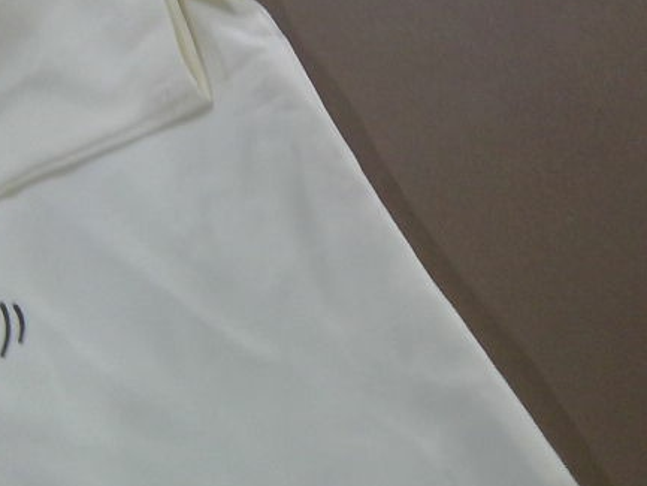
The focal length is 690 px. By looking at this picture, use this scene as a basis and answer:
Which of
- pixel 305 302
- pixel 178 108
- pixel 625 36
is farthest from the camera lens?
pixel 178 108

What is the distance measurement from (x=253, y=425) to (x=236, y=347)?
0.027 m

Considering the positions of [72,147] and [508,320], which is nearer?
[508,320]

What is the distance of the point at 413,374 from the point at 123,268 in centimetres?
11.6

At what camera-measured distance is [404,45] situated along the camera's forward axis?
0.232 m

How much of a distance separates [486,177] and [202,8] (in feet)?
0.407

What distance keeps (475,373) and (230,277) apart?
0.091 meters

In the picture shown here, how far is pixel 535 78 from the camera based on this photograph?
0.216 m

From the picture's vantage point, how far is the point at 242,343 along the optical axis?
0.245 m

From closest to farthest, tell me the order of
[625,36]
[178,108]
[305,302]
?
1. [625,36]
2. [305,302]
3. [178,108]

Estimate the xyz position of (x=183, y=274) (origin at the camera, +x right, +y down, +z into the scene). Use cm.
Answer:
(-5.1, 1.1, 25.4)

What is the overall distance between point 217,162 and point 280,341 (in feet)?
0.227

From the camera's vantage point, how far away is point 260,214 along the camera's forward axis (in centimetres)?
24.6

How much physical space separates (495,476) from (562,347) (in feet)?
0.144

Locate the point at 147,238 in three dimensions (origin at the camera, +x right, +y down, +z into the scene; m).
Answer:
(-0.066, -0.002, 0.261)

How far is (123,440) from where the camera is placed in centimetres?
25.7

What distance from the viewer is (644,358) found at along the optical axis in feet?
0.660

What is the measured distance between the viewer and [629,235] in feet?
0.669

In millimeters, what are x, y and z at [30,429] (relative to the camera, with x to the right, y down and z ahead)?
(-112, 71, 273)

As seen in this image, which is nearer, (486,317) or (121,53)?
(486,317)

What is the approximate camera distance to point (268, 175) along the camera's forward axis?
24.6cm

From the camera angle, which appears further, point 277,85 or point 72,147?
point 72,147

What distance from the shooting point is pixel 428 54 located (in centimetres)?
22.9
